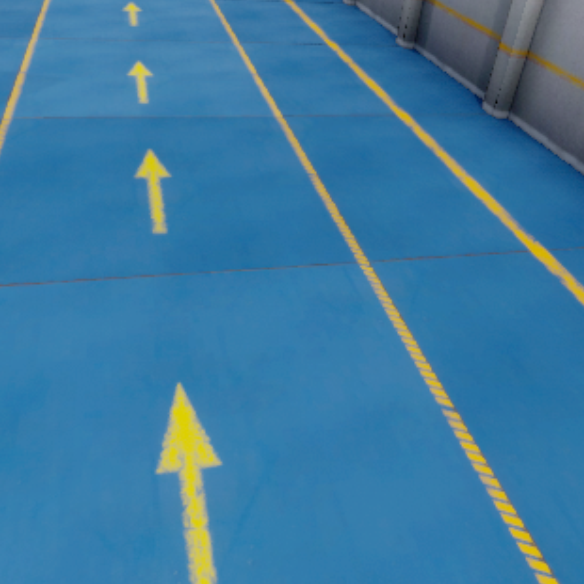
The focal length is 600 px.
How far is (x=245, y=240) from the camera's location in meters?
6.36

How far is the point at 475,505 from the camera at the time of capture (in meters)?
4.01

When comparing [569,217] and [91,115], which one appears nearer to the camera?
[569,217]

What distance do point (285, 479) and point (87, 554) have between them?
1295 millimetres

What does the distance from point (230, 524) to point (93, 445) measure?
1.12 m

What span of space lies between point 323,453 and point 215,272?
7.53ft

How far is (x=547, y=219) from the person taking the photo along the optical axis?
732 centimetres

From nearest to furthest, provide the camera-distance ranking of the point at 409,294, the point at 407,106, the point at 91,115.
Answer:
the point at 409,294
the point at 91,115
the point at 407,106

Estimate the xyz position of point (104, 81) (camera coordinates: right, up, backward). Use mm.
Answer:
(-3081, 3443, -9823)

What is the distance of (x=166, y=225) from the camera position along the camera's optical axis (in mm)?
6457

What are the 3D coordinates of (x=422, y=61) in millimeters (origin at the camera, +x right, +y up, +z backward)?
(2670, 4725, -12375)

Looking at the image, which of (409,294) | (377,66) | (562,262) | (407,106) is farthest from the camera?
(377,66)

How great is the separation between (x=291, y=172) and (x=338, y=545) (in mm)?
5101

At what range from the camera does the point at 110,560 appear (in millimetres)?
3480

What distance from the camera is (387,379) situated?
16.0 ft

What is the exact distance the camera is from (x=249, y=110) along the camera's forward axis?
9364mm

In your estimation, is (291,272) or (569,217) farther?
(569,217)

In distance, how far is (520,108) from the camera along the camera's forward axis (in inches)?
382

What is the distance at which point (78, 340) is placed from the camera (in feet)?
16.1

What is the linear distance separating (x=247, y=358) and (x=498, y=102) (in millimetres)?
7222

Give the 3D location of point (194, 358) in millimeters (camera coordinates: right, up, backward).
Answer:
(-789, -541, -4868)

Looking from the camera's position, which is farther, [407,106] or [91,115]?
[407,106]

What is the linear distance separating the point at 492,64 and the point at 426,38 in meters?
2.65
